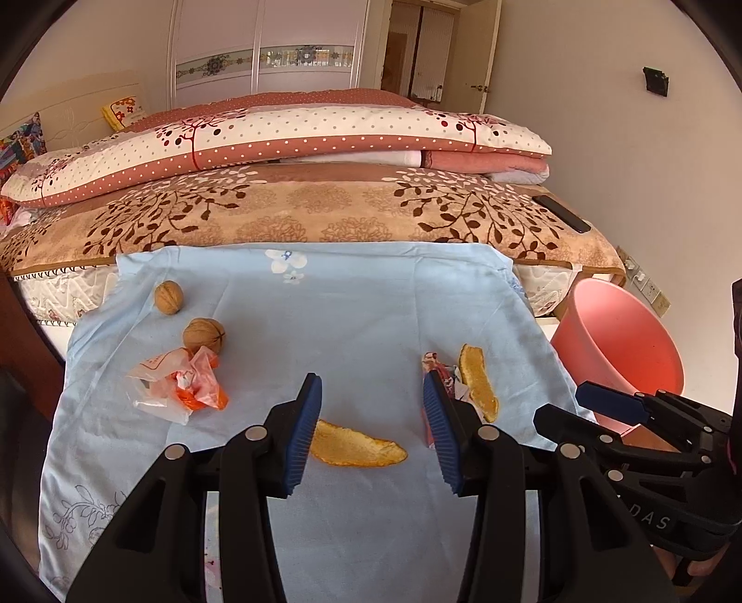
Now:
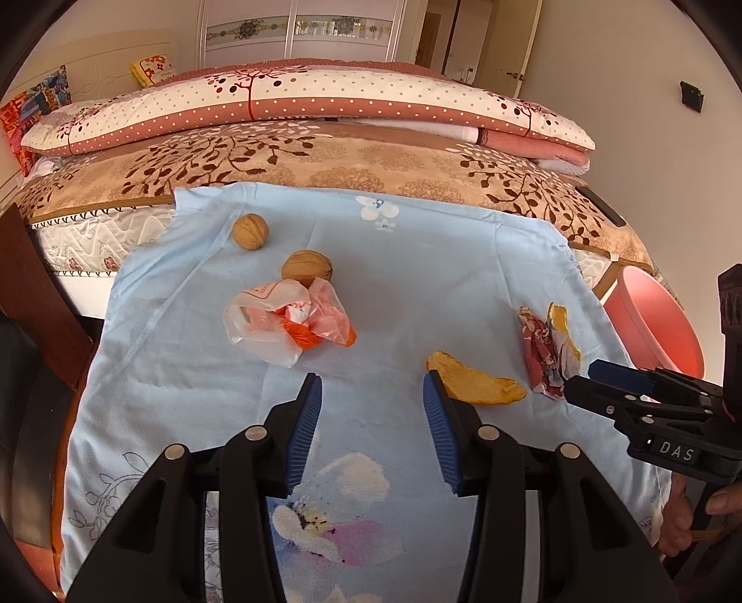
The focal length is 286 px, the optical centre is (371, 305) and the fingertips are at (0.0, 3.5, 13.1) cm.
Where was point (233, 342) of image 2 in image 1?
[134, 406]
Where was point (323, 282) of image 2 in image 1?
[203, 350]
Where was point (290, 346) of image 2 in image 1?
[180, 408]
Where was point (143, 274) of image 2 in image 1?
[88, 340]
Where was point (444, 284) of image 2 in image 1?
[342, 335]
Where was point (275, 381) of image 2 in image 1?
[175, 435]
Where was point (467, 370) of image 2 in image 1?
[340, 431]
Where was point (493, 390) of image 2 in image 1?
[369, 452]
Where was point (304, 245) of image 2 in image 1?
[212, 308]
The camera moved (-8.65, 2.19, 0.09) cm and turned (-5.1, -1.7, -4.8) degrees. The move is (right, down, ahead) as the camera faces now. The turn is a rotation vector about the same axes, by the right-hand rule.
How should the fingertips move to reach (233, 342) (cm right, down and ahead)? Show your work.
Same point in image 1: (134, 406)
Lens distortion: too large to triangulate
Depth ≈ 14.6 cm
Right of the camera ≈ -7.7 cm
Down from the camera ≈ 2.1 cm
From the fingertips = (right, down, depth) - fingertips = (-7.7, 2.1, 14.6) - (0.0, 3.5, 13.1) = (-7.7, -1.4, 1.5) cm
Between the fingers? no
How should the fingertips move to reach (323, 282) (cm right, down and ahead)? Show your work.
Same point in image 1: (203, 350)
Lens distortion: too large to triangulate
Depth ≈ 17.9 cm
Right of the camera = (x - centre x) × depth / focal length = (323 - 371) × 17.9 / 286 = -3.0 cm
Down from the camera = (y - centre y) × depth / focal length = (282 - 305) × 17.9 / 286 = -1.4 cm
From the fingertips = (right, down, depth) - fingertips = (-3.0, -1.4, 17.9) - (0.0, 3.5, 13.1) = (-3.0, -4.9, 4.8) cm
Between the fingers? no
